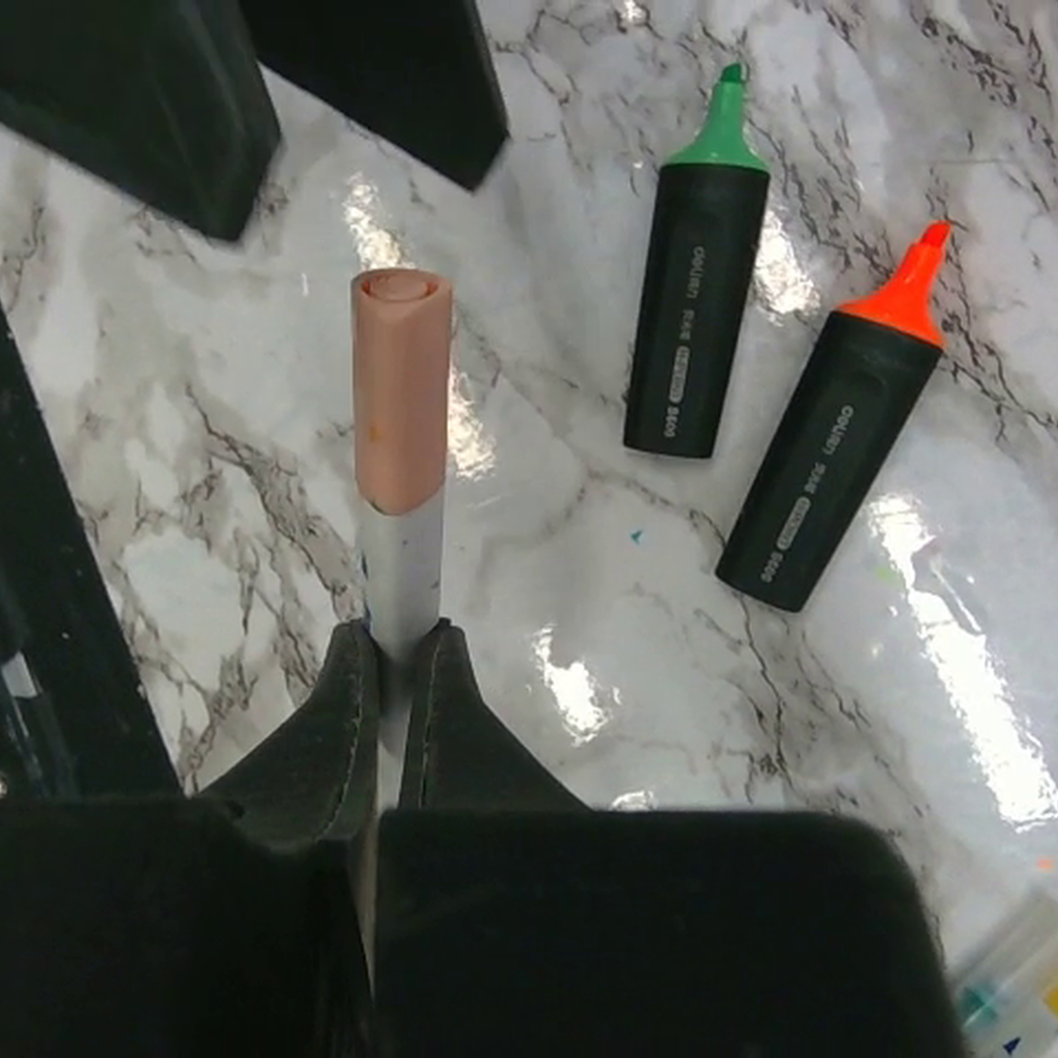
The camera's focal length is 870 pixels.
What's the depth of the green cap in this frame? 214mm.
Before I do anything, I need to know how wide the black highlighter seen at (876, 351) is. 26mm.
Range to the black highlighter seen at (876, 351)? 205mm.
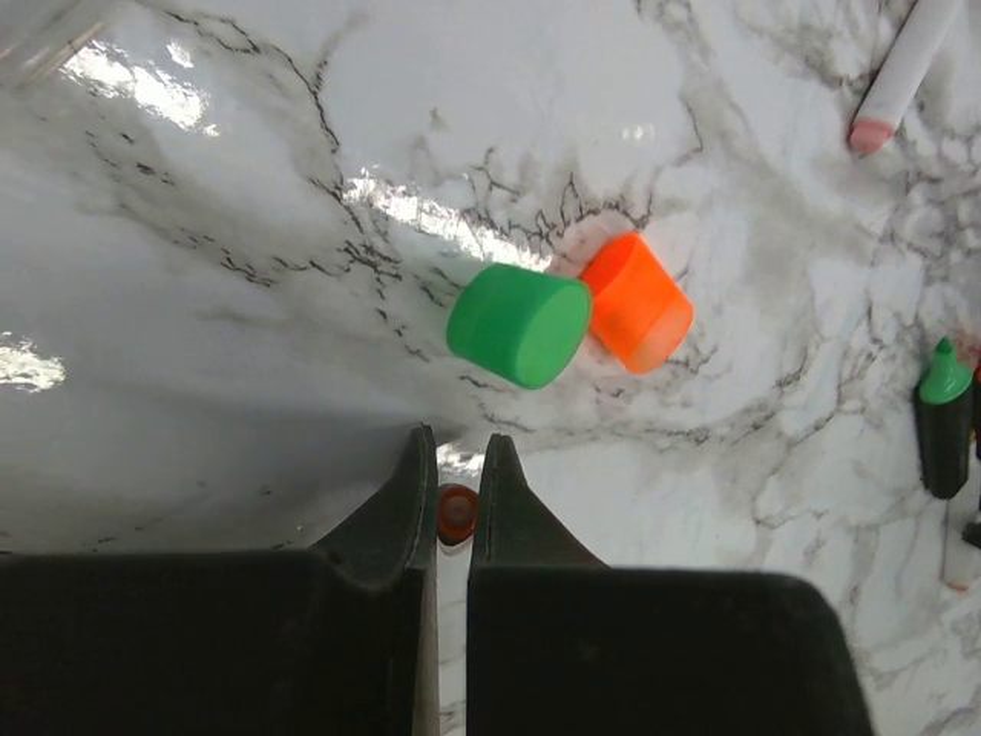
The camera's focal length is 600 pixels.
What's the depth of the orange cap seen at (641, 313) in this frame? 159mm.
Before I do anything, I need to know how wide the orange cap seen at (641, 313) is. 26mm.
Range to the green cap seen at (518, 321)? 125mm.
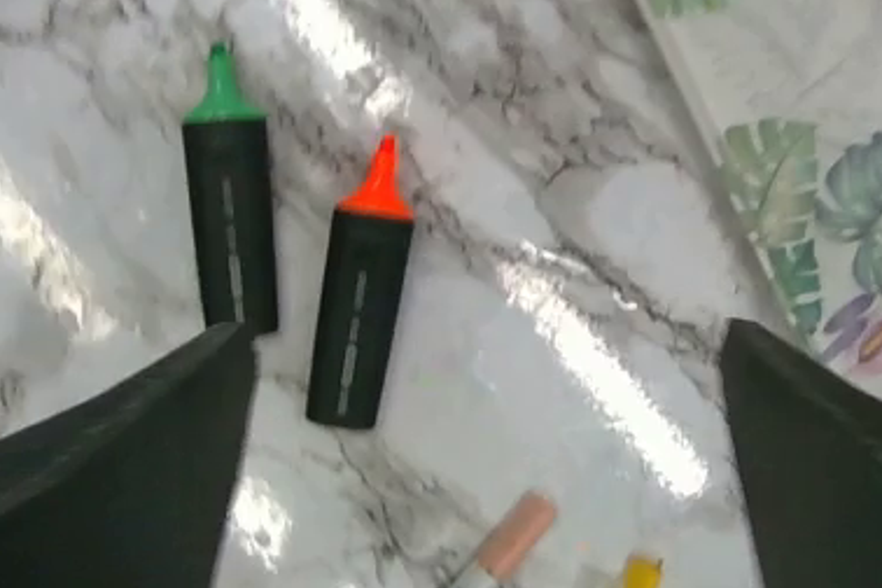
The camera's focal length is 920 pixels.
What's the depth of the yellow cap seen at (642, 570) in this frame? 323mm.
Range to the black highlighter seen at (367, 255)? 304mm.
